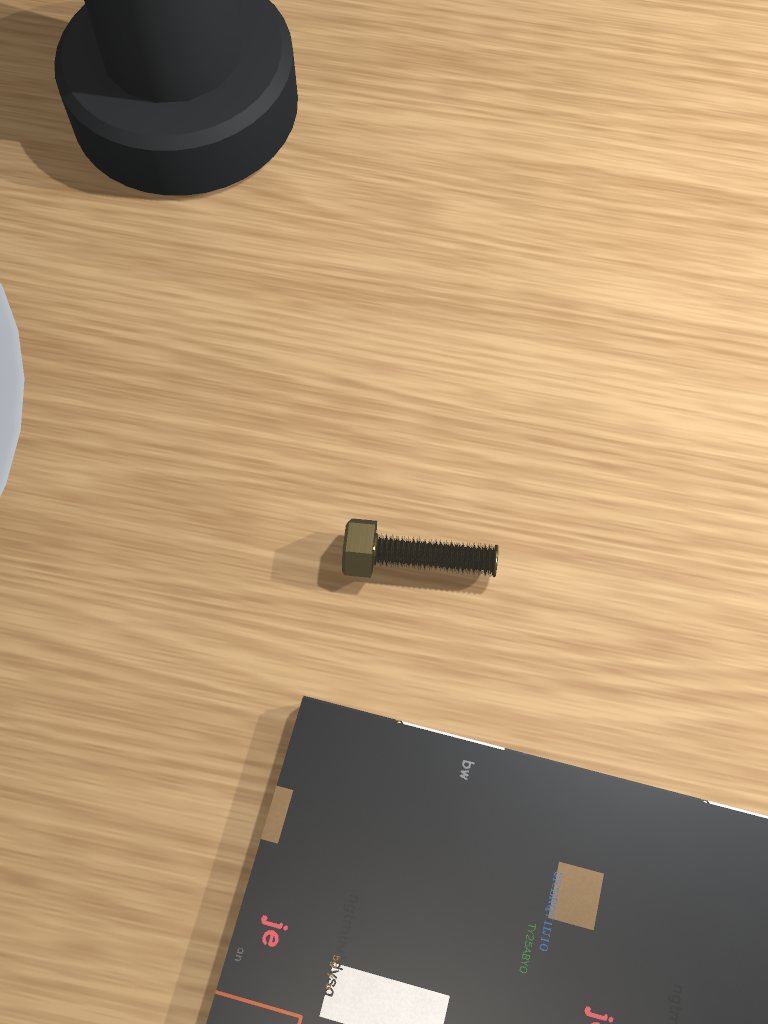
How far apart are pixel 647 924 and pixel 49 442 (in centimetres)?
26.8

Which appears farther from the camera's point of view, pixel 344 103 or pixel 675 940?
pixel 344 103

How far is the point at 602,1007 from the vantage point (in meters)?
0.342

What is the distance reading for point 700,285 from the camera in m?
0.454

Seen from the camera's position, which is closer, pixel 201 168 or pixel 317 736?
pixel 317 736

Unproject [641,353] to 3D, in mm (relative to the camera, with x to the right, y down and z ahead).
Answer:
(100, -61, 442)

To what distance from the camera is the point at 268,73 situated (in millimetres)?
452

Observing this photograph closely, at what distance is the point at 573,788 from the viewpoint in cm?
36.7

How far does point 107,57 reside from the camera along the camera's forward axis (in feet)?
1.439

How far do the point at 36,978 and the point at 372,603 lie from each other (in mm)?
161

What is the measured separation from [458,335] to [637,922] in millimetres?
222

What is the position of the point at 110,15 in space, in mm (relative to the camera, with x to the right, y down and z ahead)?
(-99, -179, 411)

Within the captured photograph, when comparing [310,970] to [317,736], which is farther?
[317,736]

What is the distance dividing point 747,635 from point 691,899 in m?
0.094

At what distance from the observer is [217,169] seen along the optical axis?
45.8cm

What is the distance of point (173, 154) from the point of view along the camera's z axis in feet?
1.459

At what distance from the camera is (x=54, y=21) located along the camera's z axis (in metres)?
0.510
